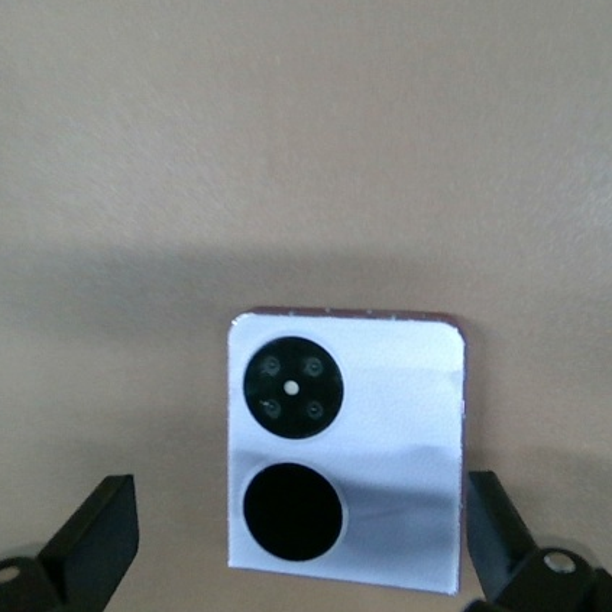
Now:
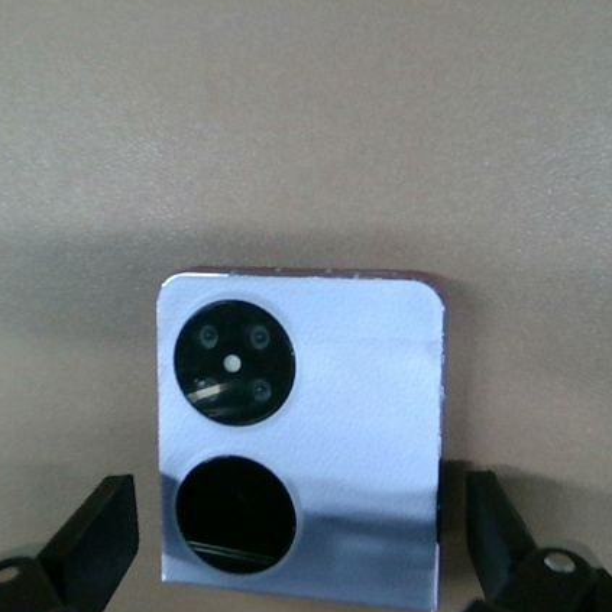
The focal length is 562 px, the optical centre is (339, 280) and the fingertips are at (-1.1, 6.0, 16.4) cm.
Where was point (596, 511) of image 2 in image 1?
[605, 488]
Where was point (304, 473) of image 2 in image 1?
[349, 478]
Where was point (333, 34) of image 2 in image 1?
[373, 117]
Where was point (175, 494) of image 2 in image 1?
[242, 494]
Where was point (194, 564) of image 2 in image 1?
[256, 553]
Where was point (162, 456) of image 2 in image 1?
[231, 463]
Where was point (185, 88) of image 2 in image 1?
[250, 157]
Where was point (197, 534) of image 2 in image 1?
[260, 528]
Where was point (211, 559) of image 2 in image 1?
[271, 548]
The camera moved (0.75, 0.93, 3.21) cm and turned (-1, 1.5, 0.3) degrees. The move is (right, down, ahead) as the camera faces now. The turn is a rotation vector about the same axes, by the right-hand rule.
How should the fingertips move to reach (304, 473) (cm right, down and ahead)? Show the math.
Match in image 1: (349, 478)
Lens distortion: small
Corrected for the turn = (349, 478) rotated by (1, -1.5, -0.3) degrees = (335, 467)
Disparity in x = 335 - 304 = 31 px
Pixels from centre = 335 - 339 = -4 px
Depth = (focal length * move right - pixels from centre * move ahead) / disparity = (562 * 0.75 - (-4) * 3.21) / 31 = (421.5 - (-12.84)) / 31 = 434.34 / 31 = 14.0 cm
Right of the camera = (x - centre x) * depth / focal length = (304 - 339) * 14.0 / 562 = -0.9 cm
Down from the camera = (y - centre y) * depth / focal length = (473 - 280) * 14.0 / 562 = 4.8 cm
From the fingertips = (right, down, depth) - fingertips = (-0.9, 4.8, 14.0) - (-1.1, 6.0, 16.4) = (0.2, -1.2, -2.4) cm
Between the fingers? maybe
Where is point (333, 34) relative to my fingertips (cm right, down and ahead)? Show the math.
Match in image 1: (373, 117)
Lens distortion: small
Corrected for the turn = (373, 117) rotated by (1, -1.5, -0.3) degrees = (358, 106)
Disparity in y = 106 - 34 = 72 px
Pixels from centre = 106 - 280 = -174 px
Depth = (focal length * move down - pixels from centre * move ahead) / disparity = (562 * 0.93 - (-174) * 3.21) / 72 = (522.66 - (-558.54)) / 72 = 1081.2 / 72 = 15.0 cm
Right of the camera = (x - centre x) * depth / focal length = (333 - 339) * 15.0 / 562 = -0.2 cm
Down from the camera = (y - centre y) * depth / focal length = (34 - 280) * 15.0 / 562 = -6.6 cm
From the fingertips = (right, down, depth) - fingertips = (-0.2, -6.6, 15.0) - (-1.1, 6.0, 16.4) = (0.9, -12.6, -1.4) cm
Between the fingers? no
